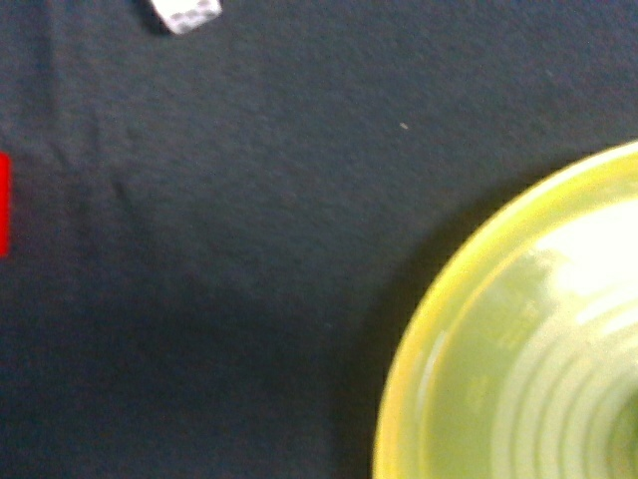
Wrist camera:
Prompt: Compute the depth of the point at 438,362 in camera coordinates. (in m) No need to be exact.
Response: Approx. 0.18 m.

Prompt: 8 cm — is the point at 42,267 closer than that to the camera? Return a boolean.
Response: False

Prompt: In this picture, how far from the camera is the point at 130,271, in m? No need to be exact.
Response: Approx. 0.19 m.

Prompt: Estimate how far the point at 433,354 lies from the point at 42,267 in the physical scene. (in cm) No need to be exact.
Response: Approx. 12 cm.

